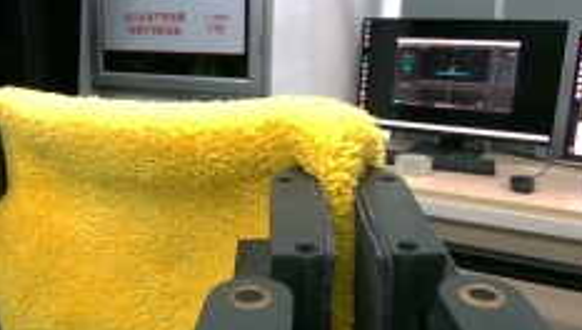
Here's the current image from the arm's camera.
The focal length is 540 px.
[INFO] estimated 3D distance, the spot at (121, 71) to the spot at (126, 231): 1.65 metres
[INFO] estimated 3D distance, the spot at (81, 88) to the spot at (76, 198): 1.66 metres
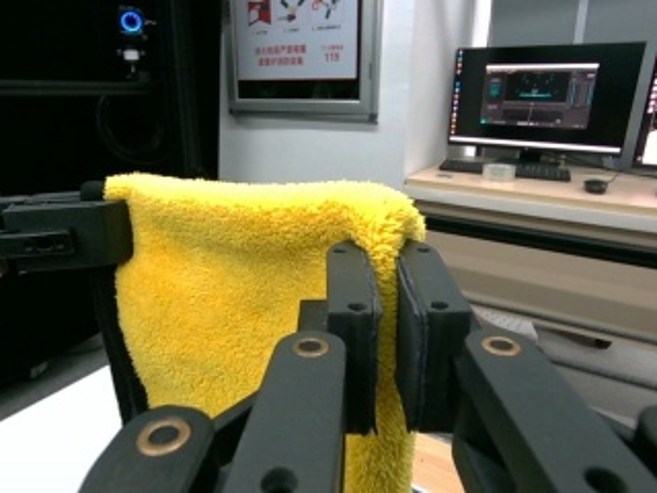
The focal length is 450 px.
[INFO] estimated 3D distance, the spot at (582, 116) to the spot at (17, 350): 2.10 metres
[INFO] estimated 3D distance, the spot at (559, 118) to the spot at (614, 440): 1.76 metres
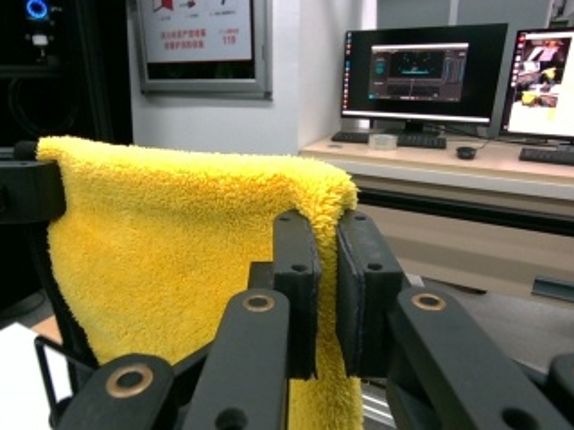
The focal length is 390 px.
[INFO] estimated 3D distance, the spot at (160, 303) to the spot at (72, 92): 1.55 metres
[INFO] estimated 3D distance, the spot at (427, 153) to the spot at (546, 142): 0.46 metres
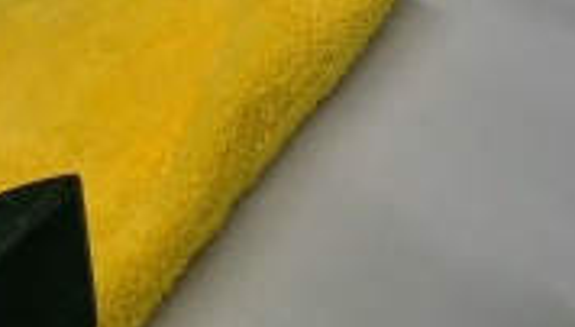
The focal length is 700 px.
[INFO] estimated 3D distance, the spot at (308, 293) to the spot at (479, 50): 0.08 metres
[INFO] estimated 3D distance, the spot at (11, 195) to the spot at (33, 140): 0.11 metres
